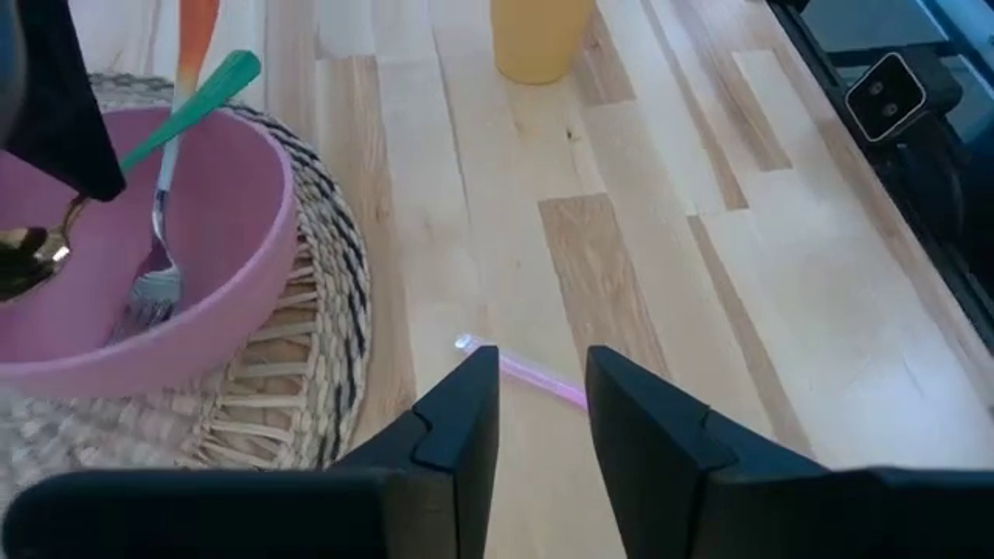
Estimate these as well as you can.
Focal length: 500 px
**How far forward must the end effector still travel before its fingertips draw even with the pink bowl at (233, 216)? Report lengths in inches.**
6.0 inches

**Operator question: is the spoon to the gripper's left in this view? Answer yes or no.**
Yes

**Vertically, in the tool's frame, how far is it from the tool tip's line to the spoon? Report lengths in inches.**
0.1 inches up

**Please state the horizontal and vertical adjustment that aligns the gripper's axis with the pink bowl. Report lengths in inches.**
5.7 inches to the left, 0.1 inches up

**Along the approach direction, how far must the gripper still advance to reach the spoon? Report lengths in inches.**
3.5 inches

